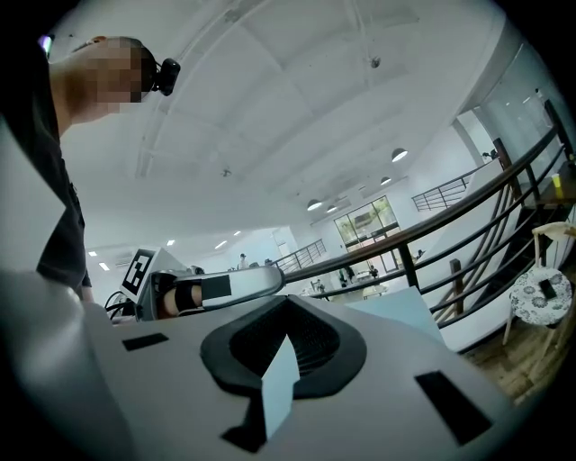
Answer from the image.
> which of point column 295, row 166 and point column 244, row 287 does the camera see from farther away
point column 295, row 166
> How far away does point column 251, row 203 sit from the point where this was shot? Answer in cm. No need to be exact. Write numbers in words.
four hundred thirty-one centimetres
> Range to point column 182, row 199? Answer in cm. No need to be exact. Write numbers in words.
two hundred seventy-one centimetres
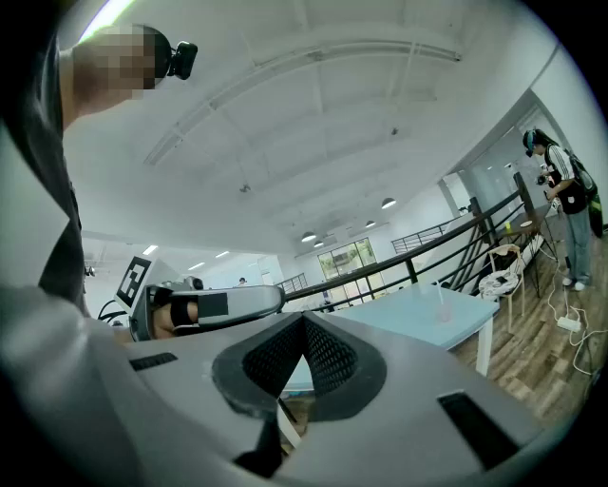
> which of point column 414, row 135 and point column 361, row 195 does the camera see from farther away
point column 361, row 195
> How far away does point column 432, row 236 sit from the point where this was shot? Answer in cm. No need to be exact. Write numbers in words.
four hundred seventeen centimetres
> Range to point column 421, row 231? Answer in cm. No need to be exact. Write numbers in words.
four hundred sixty-seven centimetres
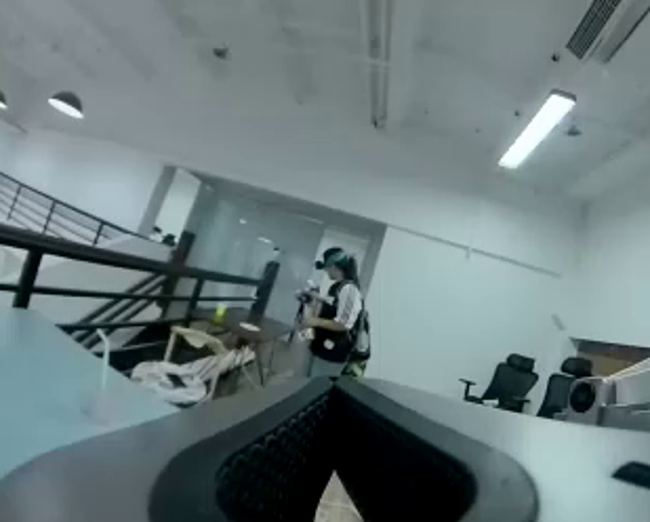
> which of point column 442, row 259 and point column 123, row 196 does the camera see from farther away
point column 123, row 196
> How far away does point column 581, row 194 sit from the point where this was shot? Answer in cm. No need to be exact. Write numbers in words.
three hundred forty-four centimetres
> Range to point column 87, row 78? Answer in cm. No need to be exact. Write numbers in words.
four hundred sixty-five centimetres
